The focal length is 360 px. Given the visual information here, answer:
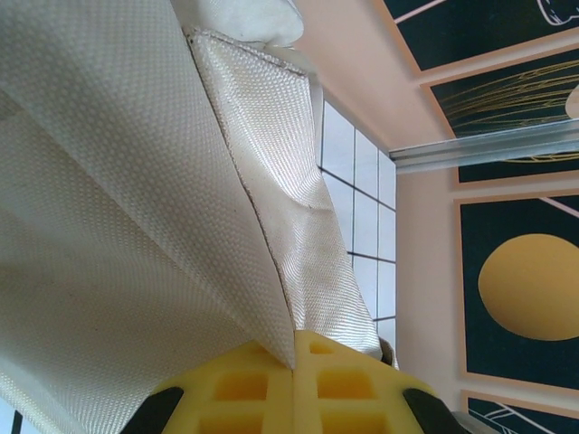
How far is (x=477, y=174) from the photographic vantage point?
2.239 ft

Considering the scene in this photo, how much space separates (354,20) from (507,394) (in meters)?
0.63

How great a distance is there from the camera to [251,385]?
2.85 inches

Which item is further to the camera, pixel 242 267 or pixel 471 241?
pixel 471 241

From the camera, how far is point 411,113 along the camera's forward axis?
0.58 meters

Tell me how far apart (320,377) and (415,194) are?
0.72m

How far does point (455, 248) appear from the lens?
0.68 m

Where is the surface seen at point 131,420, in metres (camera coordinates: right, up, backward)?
(-0.025, -0.032, -0.056)

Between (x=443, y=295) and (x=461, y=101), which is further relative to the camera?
(x=443, y=295)

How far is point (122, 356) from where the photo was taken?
0.349 feet

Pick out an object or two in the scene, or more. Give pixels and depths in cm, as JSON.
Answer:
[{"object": "cream fabric", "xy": [135, 181], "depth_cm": 6.8}]

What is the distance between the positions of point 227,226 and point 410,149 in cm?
71.2

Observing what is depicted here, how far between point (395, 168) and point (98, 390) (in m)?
0.73

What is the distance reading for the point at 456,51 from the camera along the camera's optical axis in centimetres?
43.1

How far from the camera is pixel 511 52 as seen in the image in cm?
42.8

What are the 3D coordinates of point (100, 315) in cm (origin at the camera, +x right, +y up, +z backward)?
(-5.7, -2.9, -10.8)

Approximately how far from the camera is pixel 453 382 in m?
0.64

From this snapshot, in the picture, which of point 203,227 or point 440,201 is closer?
point 203,227
